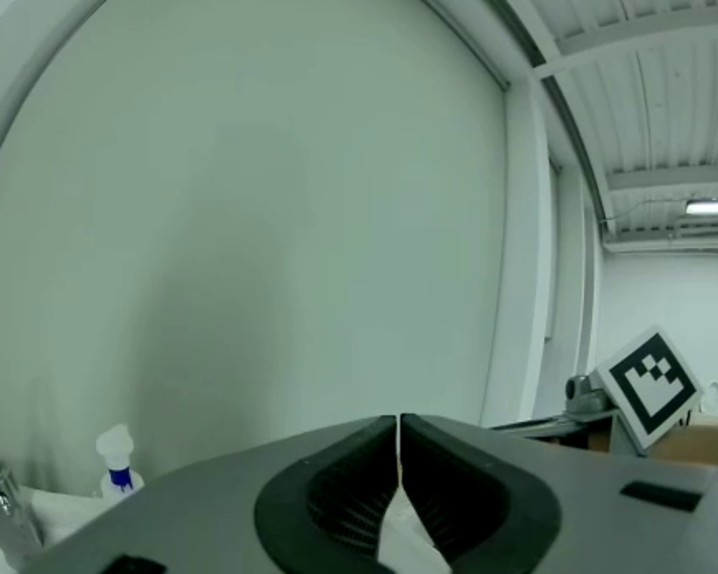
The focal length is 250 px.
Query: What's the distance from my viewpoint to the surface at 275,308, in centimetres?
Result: 46.8 centimetres
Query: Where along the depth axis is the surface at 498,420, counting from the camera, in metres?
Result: 0.838 metres
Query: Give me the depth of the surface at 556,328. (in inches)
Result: 55.7 inches
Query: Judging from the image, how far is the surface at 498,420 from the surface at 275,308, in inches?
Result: 37.8 inches
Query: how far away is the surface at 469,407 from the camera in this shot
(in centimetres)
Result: 83.6 centimetres
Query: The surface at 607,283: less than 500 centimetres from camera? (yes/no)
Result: yes
